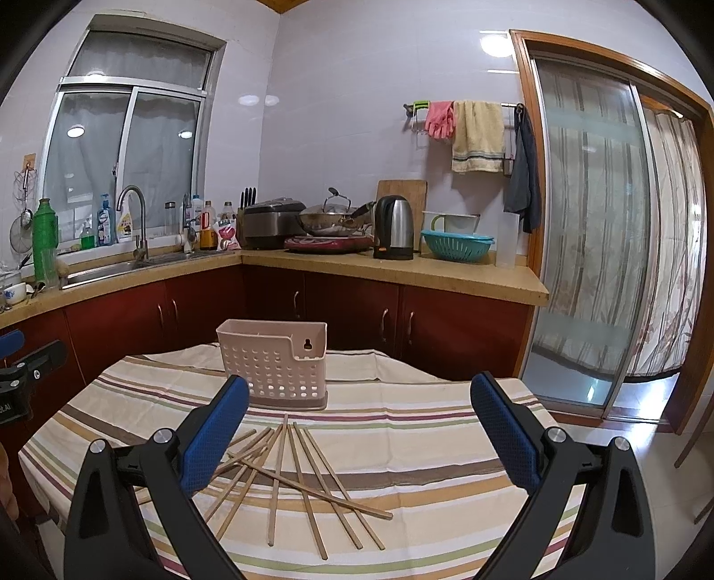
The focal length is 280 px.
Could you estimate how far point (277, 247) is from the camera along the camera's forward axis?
1.211 metres

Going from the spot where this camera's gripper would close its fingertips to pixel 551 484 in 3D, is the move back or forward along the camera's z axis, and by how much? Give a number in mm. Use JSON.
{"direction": "back", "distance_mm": 84}

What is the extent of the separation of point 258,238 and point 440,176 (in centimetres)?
89.6

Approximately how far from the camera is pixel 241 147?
151.1 cm

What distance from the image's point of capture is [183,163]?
132.8 cm

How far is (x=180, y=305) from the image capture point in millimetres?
858

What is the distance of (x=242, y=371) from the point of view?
425 mm

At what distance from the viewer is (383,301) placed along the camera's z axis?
2.636 ft

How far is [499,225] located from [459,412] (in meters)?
0.748

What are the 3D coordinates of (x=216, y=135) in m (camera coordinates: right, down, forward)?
(-0.895, -1.042, 1.319)

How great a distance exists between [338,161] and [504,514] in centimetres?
159.0

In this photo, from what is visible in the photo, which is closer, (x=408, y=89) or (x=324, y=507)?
(x=324, y=507)

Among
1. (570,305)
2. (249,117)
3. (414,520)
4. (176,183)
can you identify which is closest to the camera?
(414,520)

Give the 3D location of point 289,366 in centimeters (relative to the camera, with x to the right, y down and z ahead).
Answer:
(-11.0, 10.4, 42.1)

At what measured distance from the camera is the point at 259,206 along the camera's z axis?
3.781ft

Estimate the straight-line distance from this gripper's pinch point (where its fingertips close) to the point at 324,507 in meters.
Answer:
0.254

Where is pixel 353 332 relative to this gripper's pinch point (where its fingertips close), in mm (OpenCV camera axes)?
(-17, 63, 755)

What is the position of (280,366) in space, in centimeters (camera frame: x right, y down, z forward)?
(-12.5, 10.6, 42.2)

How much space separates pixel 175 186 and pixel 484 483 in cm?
194.2

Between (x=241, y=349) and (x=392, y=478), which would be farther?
(x=241, y=349)

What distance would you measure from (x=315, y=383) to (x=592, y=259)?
1.447 m

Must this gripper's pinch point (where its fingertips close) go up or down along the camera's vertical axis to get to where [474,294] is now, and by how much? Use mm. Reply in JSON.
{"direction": "up", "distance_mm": 53}

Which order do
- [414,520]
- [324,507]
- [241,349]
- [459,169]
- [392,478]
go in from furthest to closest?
[459,169] → [241,349] → [392,478] → [324,507] → [414,520]

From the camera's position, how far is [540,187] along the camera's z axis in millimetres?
884

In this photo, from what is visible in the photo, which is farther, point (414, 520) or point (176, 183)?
point (176, 183)

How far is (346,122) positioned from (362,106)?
0.418ft

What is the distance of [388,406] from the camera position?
1.522ft
